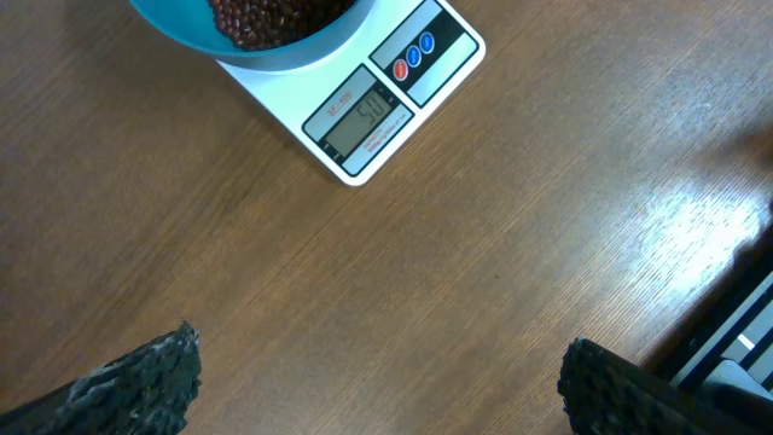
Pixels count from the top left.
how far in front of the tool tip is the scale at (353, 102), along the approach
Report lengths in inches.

approx. 9.1 inches

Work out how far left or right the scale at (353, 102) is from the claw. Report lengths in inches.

1.0 inches left

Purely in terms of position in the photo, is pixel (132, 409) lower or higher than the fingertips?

lower

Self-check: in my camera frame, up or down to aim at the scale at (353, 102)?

up

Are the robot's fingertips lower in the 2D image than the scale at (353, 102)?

yes

